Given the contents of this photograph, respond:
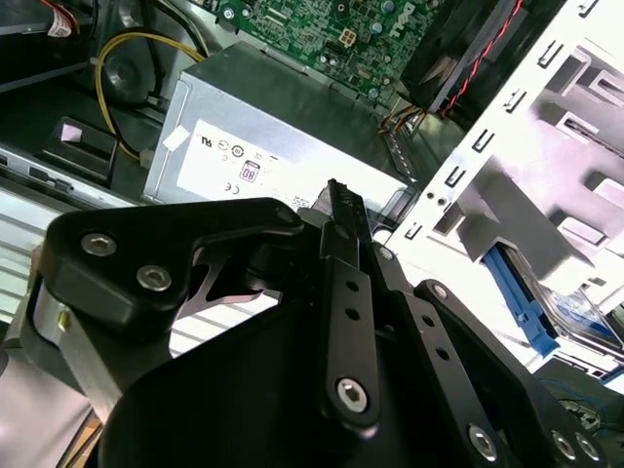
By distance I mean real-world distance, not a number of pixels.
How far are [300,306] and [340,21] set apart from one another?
0.275 m

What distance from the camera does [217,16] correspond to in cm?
29.9

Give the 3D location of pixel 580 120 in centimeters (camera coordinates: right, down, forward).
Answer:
(22.4, -9.2, 31.7)

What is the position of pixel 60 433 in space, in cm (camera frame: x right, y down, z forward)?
(-24.3, 19.6, 37.1)

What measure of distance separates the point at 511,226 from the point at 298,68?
0.736 ft

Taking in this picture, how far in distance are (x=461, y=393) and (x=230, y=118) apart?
17.1 centimetres

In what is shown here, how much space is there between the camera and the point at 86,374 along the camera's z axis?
0.234 feet

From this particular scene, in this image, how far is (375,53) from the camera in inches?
12.14

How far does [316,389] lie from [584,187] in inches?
16.39

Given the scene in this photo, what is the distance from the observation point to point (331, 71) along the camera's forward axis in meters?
0.318

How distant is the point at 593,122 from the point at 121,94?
0.421 meters

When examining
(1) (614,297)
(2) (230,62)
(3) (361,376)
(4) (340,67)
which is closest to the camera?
(3) (361,376)

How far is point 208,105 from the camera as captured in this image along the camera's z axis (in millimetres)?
197

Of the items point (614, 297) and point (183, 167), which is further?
point (614, 297)

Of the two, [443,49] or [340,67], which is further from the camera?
[340,67]

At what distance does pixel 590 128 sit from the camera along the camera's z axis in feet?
1.048

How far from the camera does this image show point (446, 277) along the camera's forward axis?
448 mm

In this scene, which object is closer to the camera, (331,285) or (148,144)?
(331,285)

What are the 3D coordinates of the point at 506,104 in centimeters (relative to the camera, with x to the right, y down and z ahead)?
(9.0, -5.9, 17.7)

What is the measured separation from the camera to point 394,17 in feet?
0.965

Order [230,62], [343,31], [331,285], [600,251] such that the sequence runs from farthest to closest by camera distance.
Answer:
[600,251] → [343,31] → [230,62] → [331,285]

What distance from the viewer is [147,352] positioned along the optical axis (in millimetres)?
72

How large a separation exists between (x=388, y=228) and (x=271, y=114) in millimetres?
90
